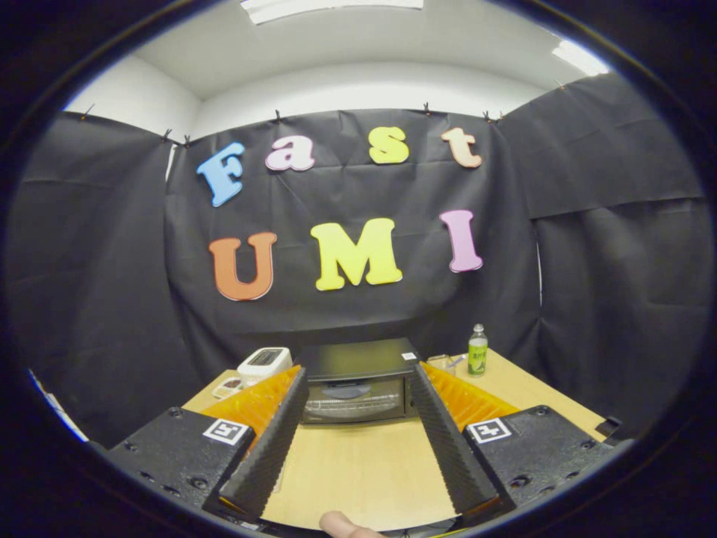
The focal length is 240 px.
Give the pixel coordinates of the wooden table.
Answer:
(362,463)

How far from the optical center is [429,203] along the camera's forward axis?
1.043 meters

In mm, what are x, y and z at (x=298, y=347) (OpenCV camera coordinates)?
(-238, 350, 898)

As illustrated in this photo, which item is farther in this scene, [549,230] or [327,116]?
[327,116]

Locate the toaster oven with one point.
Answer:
(357, 381)

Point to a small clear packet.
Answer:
[227, 388]

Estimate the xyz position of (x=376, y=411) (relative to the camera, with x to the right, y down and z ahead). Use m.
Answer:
(0.039, 0.373, 0.471)

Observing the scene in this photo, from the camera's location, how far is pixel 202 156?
100.5 cm

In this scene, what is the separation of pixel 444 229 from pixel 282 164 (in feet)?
2.730

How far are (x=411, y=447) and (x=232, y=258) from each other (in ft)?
3.264

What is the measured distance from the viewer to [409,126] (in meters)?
1.111

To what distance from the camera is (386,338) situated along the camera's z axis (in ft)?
3.034

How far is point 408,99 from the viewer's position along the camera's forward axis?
45.36 inches

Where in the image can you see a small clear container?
[443,364]

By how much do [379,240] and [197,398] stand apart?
3.251 ft

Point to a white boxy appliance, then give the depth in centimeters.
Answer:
[264,363], 61.8 centimeters

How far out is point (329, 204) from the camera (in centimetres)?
102.3

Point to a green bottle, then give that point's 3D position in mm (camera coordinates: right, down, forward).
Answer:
(477, 350), at (353, 275, 625)

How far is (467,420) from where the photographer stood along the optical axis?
0.073 meters

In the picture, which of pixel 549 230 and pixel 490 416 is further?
pixel 549 230

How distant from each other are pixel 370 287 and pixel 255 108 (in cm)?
142.8

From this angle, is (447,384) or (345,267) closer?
(447,384)

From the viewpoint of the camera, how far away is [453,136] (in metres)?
1.101
